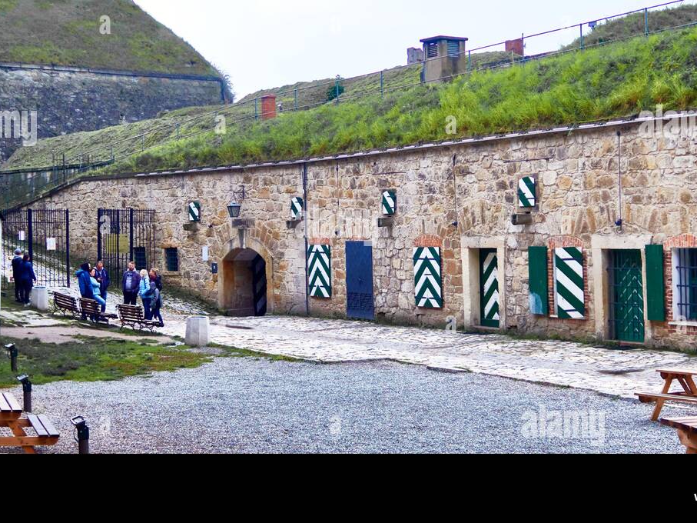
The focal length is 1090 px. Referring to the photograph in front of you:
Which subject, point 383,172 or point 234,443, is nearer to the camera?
point 234,443

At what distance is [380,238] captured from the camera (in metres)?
21.8

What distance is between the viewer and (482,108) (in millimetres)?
20466

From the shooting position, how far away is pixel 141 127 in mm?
37081

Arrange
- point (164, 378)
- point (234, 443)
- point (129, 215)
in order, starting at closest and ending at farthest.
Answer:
point (234, 443) → point (164, 378) → point (129, 215)

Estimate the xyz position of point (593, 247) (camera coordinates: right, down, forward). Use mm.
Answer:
(3940, -229, 17544)

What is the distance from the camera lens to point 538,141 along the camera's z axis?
60.3 ft

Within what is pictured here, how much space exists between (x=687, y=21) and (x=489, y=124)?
6661mm

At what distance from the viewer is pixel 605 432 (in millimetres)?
9972

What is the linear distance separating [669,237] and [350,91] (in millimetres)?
16053

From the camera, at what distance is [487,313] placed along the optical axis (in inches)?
784

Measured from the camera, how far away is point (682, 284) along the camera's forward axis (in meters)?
16.4

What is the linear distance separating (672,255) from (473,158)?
14.9ft

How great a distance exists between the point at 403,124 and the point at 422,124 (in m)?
0.86

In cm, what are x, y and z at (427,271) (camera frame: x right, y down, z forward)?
(150, 20, 2069)

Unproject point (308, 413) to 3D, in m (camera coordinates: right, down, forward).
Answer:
(-0.41, 1.56, 11.20)

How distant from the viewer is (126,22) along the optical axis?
158ft

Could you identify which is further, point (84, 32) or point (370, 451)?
point (84, 32)

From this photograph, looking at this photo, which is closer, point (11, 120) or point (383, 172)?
point (383, 172)

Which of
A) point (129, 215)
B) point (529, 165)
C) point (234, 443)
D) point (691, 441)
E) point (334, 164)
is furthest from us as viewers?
point (129, 215)

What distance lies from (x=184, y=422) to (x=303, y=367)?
15.6ft

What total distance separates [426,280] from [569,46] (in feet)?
20.0

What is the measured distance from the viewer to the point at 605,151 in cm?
1733
